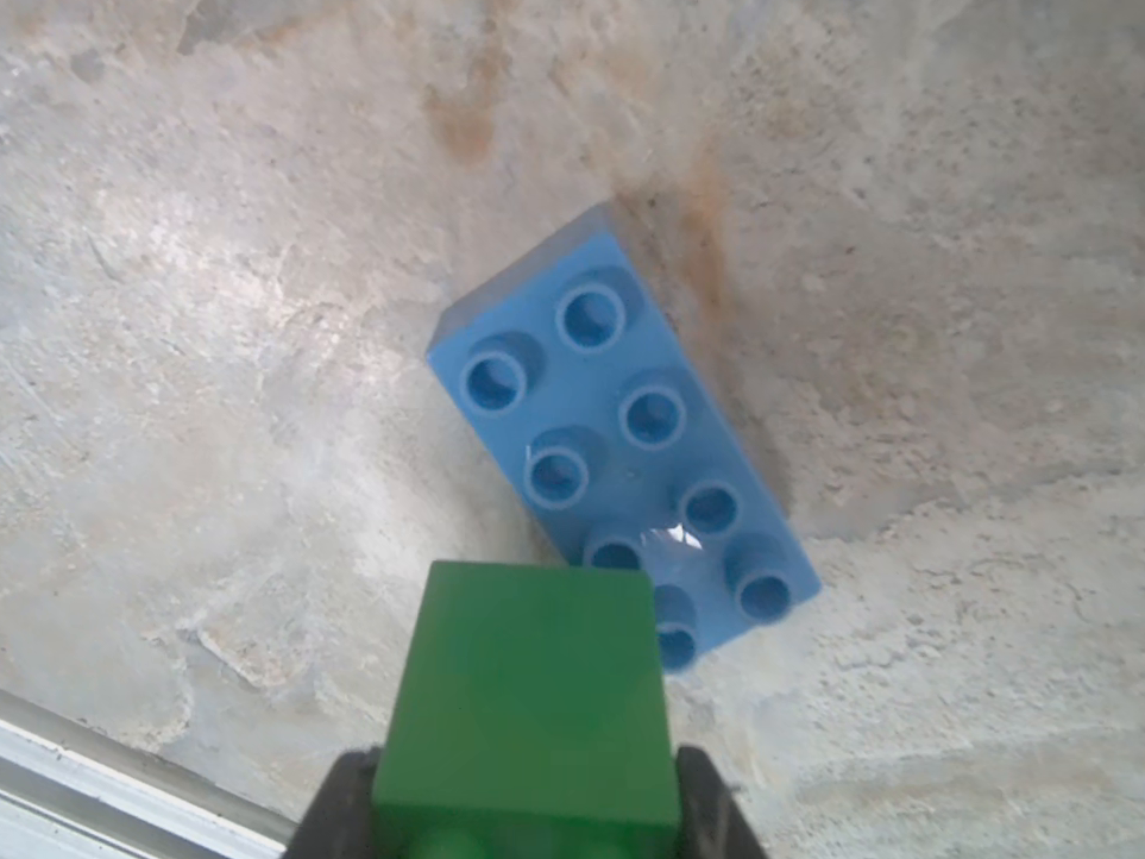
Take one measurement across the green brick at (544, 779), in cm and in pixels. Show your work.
Actual size: about 3.2 cm
Edges: (377, 779), (674, 779)
Apparent size = 674 - 377 = 297 px
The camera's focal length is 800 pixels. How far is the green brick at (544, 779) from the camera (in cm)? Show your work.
Distance from the camera = focal length * actual size / apparent size = 800 * 3.2 / 297 = 8.6 cm
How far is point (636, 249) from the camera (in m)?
0.13
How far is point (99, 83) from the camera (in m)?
0.13
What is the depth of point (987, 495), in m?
0.14
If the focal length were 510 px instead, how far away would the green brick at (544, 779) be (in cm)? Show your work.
Distance from the camera = focal length * actual size / apparent size = 510 * 3.2 / 297 = 5.5 cm
